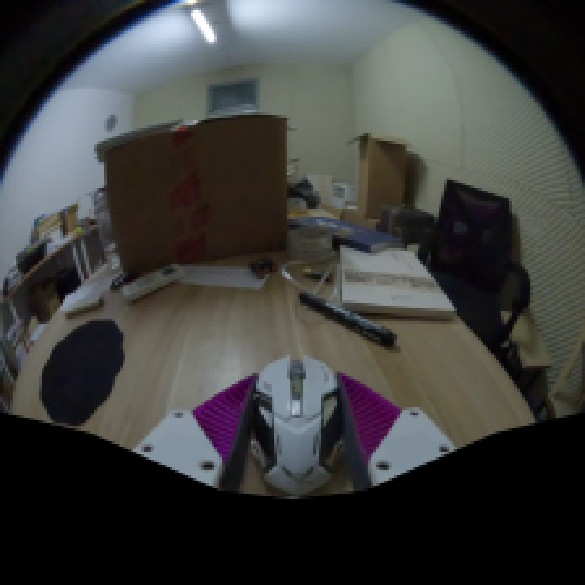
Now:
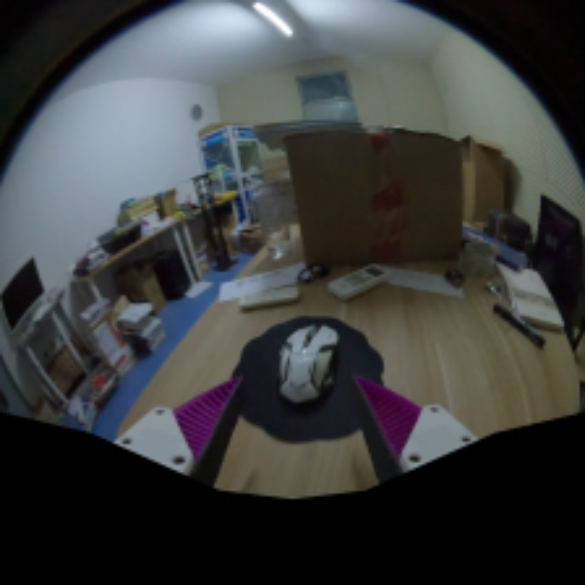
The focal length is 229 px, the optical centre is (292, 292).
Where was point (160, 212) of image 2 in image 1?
[63, 228]
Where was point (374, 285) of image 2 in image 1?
[163, 285]
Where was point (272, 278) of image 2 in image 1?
[97, 287]
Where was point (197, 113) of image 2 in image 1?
[111, 124]
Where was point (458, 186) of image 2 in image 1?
[276, 166]
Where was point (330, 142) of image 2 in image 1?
[137, 148]
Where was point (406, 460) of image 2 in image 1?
on the gripper
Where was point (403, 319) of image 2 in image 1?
[167, 318]
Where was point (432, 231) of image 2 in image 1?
[242, 221]
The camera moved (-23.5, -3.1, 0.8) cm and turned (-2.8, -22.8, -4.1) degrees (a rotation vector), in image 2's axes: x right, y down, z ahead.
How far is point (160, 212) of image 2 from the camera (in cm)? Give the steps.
Same point in image 1: (63, 228)
Lens distortion: too large to triangulate
Depth ≈ 207.8 cm
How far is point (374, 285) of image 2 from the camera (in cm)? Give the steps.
Same point in image 1: (163, 285)
Lens distortion: too large to triangulate
Depth ≈ 43.2 cm
